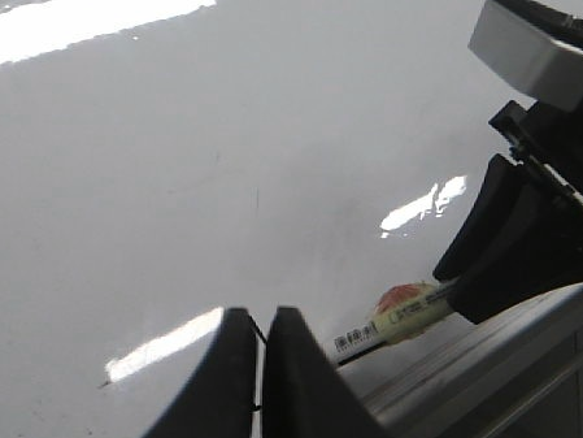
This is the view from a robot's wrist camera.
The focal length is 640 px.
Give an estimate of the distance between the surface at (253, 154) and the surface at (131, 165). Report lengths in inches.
3.0 inches
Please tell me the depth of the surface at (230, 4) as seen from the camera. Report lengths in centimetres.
40.7 centimetres
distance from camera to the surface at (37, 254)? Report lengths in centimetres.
31.7 centimetres
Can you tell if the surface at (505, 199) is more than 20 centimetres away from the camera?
yes
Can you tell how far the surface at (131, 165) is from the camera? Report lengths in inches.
13.8 inches
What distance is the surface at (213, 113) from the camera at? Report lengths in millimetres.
381 millimetres
